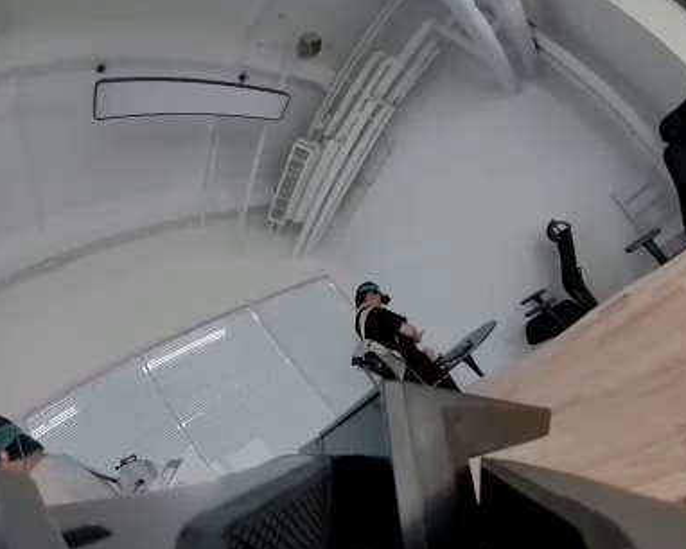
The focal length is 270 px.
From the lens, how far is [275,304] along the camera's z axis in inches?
112.55

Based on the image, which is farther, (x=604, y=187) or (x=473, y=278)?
(x=473, y=278)

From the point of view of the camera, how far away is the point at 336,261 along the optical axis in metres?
3.54

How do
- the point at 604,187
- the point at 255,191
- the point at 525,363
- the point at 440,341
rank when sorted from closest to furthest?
the point at 525,363, the point at 604,187, the point at 440,341, the point at 255,191

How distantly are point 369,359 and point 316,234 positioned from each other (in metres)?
1.83

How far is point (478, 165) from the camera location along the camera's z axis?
219.7cm

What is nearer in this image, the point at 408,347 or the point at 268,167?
the point at 408,347

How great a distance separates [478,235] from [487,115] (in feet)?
3.56

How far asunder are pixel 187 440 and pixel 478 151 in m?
3.32

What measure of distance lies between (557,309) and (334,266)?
254.0 centimetres

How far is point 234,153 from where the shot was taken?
2640mm

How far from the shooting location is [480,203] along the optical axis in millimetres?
2237

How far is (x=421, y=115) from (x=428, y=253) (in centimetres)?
138.1

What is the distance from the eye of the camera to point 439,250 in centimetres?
256.8

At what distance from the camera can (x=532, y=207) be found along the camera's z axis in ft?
6.34

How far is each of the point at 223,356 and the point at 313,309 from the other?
106.4cm

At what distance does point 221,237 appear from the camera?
3088 mm

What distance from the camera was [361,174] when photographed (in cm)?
307.7

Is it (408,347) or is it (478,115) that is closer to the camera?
(408,347)

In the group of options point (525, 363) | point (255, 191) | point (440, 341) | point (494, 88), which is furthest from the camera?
point (255, 191)

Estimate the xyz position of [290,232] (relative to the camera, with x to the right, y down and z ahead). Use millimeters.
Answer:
(-676, -542, 3560)

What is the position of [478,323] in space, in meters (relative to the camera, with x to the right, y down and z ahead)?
(1.298, 0.451, 2.367)

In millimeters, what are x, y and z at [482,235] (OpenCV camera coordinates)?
(1233, -386, 2267)
